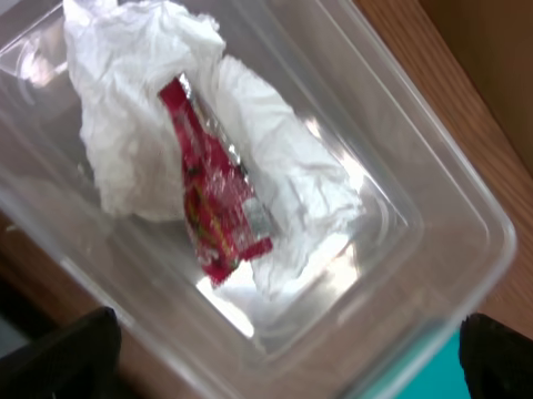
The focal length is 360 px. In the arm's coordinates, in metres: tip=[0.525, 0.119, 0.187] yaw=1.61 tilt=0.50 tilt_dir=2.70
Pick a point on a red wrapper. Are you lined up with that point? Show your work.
Red wrapper: at (225, 211)
Where the gripper would land: (233, 244)
Offset right in the image ~ -0.005 m
Offset up in the image ~ 0.023 m
Image right, in the arm's axes = (cos(yaw), sin(yaw)) = (cos(1.61), sin(1.61)) = (-0.039, 0.999)
Image up, in the arm's axes = (-sin(yaw), cos(yaw)) = (-0.999, -0.039)
Move = offset right * image right + offset up * image up = -0.005 * (-0.039, 0.999) + 0.023 * (-0.999, -0.039) = (-0.023, -0.006) m
Target = tip + move = (0.525, 0.119) + (-0.023, -0.006) = (0.502, 0.113) m
Distance to move = sqrt((-0.023)**2 + (-0.006)**2) = 0.024 m
Lined up (within 0.02 m)? 0.024 >= 0.02, so no
